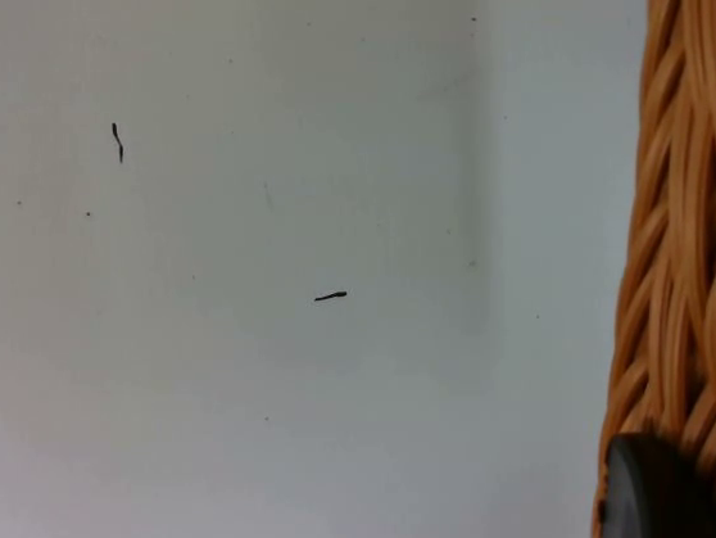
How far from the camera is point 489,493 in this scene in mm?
381

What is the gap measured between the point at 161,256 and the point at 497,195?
5.79 inches

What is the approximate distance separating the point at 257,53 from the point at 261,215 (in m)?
0.06

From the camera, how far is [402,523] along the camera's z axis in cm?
36.5

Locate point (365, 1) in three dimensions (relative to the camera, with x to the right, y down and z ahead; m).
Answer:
(0.003, -0.103, 0.307)

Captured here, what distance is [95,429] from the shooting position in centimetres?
30.3

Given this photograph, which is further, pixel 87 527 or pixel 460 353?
pixel 460 353

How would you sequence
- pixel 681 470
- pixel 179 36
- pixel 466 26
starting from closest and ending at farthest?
pixel 681 470, pixel 179 36, pixel 466 26

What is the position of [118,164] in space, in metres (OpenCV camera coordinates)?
(-0.085, -0.037, 0.286)

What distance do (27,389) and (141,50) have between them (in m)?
0.13

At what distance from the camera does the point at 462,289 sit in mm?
351

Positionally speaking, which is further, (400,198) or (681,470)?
(400,198)

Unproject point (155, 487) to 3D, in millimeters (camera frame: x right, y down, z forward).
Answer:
(-80, 87, 317)

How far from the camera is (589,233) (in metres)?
0.37

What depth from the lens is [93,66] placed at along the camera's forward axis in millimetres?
276

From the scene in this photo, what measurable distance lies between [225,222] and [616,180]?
0.615 feet

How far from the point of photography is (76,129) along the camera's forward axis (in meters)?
0.28

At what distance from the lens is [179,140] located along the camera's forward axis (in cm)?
29.0

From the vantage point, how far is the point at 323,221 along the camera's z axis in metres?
0.32

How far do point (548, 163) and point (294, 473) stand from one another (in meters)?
0.18

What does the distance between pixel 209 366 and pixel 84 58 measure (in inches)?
4.82

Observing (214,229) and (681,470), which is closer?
(681,470)

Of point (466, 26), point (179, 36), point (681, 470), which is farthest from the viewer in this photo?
point (466, 26)
